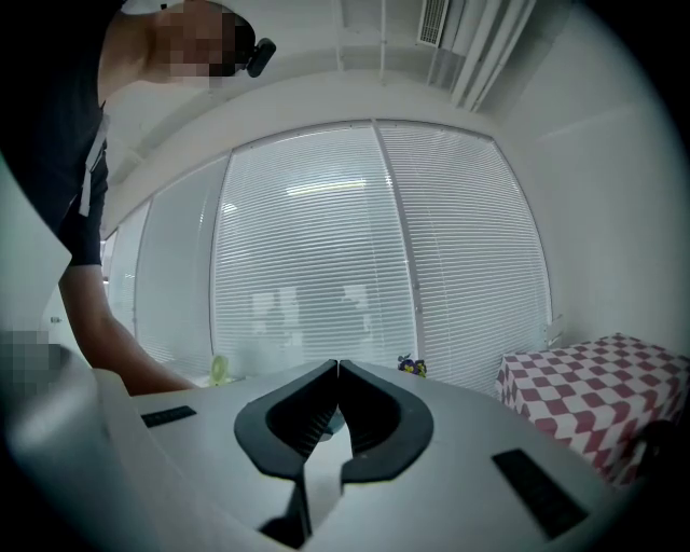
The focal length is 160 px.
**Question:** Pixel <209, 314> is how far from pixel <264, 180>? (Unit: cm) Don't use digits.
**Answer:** eighty centimetres

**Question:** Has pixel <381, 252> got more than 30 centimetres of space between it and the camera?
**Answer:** yes

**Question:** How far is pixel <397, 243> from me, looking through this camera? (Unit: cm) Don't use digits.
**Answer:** seventy centimetres

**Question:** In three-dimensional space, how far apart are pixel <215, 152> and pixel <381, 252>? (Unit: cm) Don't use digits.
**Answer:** one hundred forty-three centimetres

